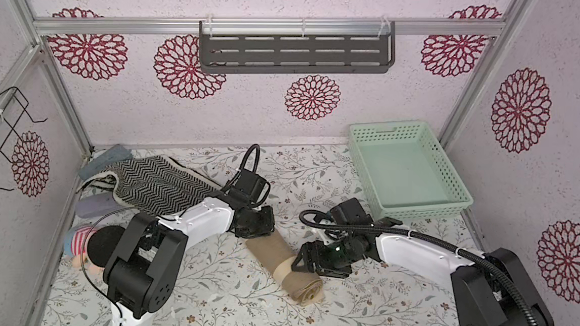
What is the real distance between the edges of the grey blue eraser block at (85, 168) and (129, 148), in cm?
14.6
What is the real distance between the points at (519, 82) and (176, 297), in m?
1.005
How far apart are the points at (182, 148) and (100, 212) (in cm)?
33.0
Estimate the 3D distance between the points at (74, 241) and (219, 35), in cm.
63.0
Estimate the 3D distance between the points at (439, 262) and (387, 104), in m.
0.737
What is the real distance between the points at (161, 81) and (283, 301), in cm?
69.6
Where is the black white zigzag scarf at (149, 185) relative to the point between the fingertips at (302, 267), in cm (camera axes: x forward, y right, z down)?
15.4, -40.9, -19.8
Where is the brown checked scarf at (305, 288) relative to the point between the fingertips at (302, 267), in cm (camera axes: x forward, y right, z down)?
-6.0, -0.1, 3.4
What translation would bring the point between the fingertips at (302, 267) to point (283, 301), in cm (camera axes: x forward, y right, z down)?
-0.2, -4.5, 8.1
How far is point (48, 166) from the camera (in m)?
1.058
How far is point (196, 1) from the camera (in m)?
0.916
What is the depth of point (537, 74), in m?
0.884
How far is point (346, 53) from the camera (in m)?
0.952
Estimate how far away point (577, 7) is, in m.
0.772
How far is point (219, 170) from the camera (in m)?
1.179
